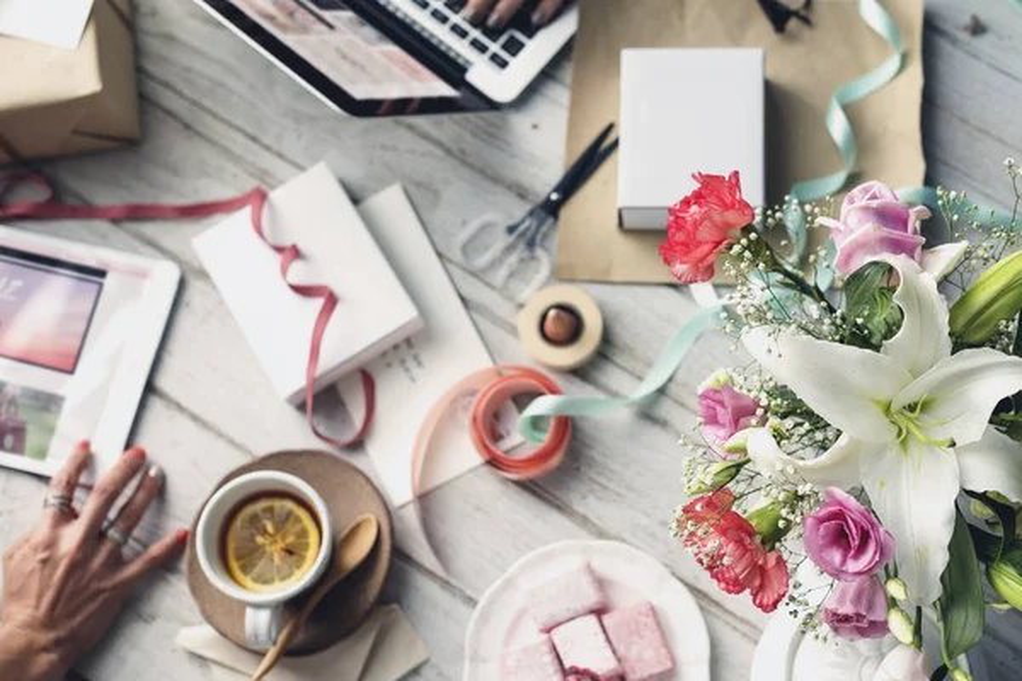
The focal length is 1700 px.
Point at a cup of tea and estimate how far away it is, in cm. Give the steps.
Location: (264, 545)
Edge pixels: (256, 649), (271, 470)
Size in the image = √((271 - 256)² + (649 - 470)²) = 180 px
Real size ≈ 11.3 cm
Depth = focal length · real size / size in the image = 1700 · 11.3 / 180 = 106.7 cm
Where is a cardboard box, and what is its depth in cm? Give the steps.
Location: (687, 126)
Edge pixels: (624, 227), (736, 48)
Size in the image = √((736 - 624)² + (227 - 48)²) = 211 px
Real size ≈ 13.8 cm
Depth = focal length · real size / size in the image = 1700 · 13.8 / 211 = 111.2 cm
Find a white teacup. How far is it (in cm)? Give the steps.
Location: (213, 559)
Edge pixels: (258, 472), (259, 649)
Size in the image = √((259 - 258)² + (649 - 472)²) = 177 px
Real size ≈ 11.0 cm
Depth = focal length · real size / size in the image = 1700 · 11.0 / 177 = 105.6 cm
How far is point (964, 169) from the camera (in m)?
1.13
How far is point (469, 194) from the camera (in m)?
1.17
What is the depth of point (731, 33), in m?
1.16
